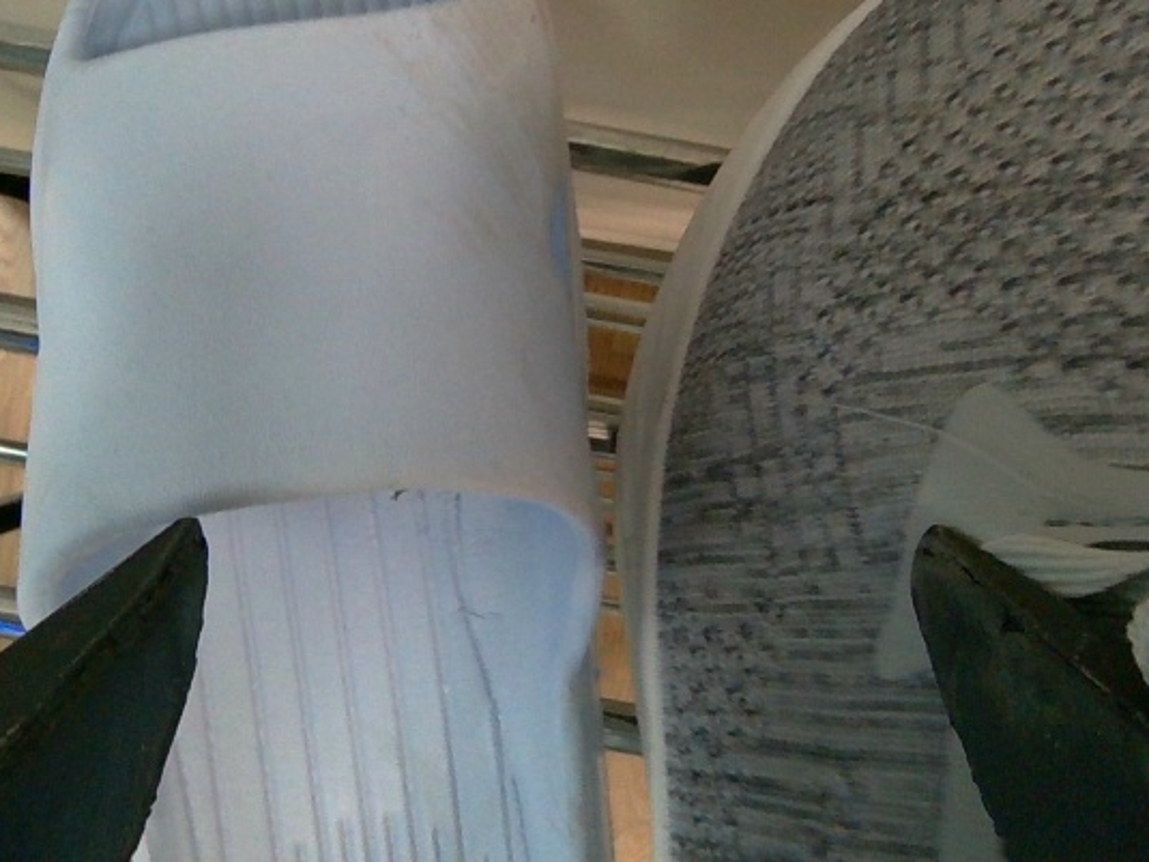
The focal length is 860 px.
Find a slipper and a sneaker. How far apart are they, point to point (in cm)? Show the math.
Slipper: pixel (310, 241), depth ~ 12.0 cm
Sneaker: pixel (857, 390), depth ~ 10.9 cm
Offset in the image plane ~ 7.5 cm
Depth offset = 12.0 - 10.9 = 1.1 cm
Straight-line distance = sqrt(offset in the image plane**2 + depth offset**2) = sqrt(7.5**2 + 1.1**2) = 7.6 cm
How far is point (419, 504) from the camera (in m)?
0.159
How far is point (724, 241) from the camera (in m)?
0.127
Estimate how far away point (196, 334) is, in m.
0.118
